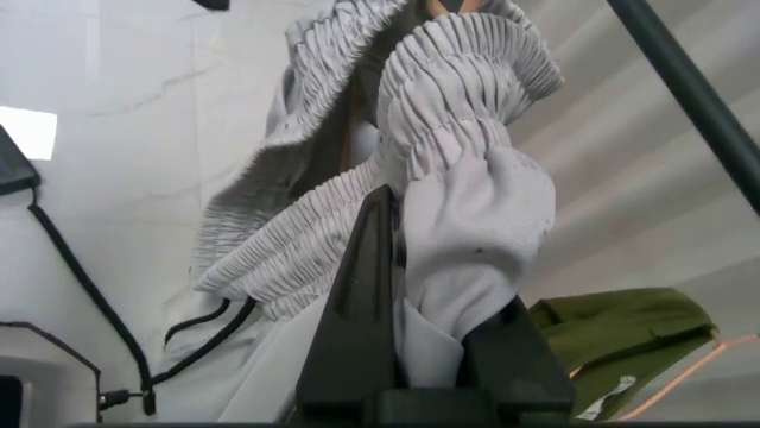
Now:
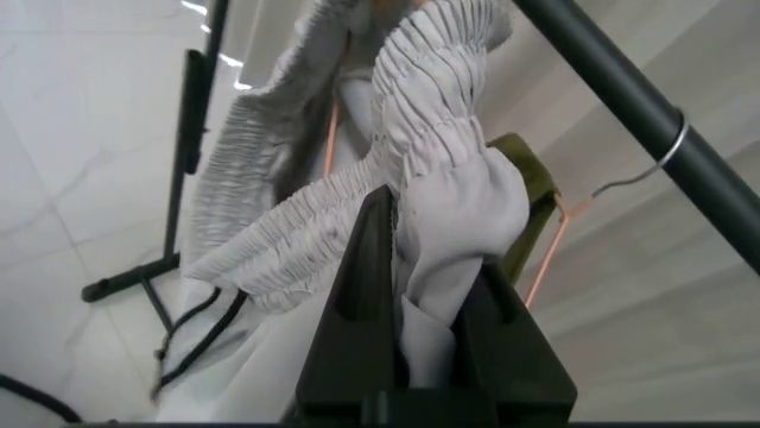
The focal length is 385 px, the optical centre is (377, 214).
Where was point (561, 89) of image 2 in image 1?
[687, 237]
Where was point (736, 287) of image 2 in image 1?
out of view
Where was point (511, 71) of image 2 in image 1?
[637, 206]
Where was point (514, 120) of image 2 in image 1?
[628, 251]
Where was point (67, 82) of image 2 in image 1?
[242, 98]
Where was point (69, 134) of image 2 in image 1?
[229, 138]
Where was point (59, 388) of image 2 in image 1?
[145, 341]
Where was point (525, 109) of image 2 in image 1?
[643, 245]
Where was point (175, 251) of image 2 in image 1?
hidden
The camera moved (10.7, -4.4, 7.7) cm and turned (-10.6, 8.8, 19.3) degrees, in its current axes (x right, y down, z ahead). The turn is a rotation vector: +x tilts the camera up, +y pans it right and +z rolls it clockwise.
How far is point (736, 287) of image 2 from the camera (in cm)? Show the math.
In image 1: out of view, so can't triangulate
Depth by eye ≈ 71.9 cm
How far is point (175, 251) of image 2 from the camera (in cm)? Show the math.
In image 1: hidden, so can't triangulate
Depth by eye ≈ 113.3 cm
